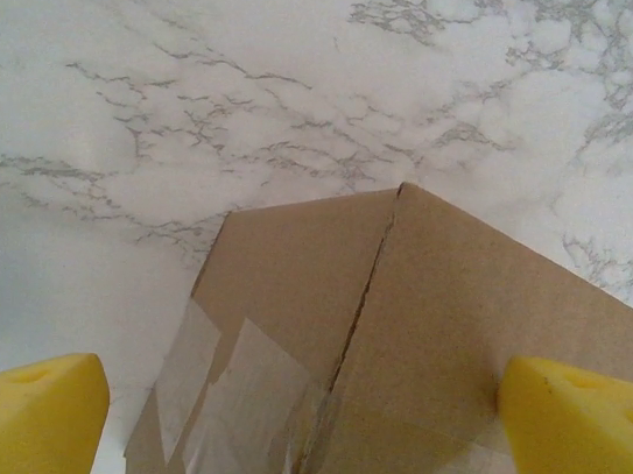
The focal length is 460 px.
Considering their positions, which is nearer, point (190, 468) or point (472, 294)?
point (472, 294)

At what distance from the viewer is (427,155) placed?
0.286 meters

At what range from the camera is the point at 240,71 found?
0.788ft

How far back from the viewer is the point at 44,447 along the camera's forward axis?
2.86 inches

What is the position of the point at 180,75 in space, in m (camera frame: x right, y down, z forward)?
(-0.069, -0.082, 0.228)

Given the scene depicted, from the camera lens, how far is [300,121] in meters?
0.254

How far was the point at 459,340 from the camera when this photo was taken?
9.6 cm

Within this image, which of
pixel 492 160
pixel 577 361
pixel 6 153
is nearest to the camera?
pixel 577 361

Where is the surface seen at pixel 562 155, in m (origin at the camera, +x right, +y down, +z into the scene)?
(0.176, -0.058, 0.332)

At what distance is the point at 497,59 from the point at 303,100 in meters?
0.144

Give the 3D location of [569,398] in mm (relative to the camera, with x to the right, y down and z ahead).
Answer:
(41, 26, 74)

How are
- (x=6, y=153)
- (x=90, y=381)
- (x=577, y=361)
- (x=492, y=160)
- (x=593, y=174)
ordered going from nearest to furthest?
(x=90, y=381) < (x=577, y=361) < (x=6, y=153) < (x=492, y=160) < (x=593, y=174)

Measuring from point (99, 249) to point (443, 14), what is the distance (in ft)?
0.812

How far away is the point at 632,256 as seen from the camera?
1.188 feet

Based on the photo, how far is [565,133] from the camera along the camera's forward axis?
33.3 cm

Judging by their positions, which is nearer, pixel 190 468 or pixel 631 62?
pixel 190 468

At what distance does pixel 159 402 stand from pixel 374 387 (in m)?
0.145

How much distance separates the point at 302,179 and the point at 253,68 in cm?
6.5

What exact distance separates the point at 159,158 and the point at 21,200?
0.065m

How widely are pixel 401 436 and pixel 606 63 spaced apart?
368 millimetres

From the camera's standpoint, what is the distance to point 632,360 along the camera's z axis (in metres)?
0.123

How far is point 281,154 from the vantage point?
0.250 meters

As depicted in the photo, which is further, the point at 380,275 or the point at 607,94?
the point at 607,94
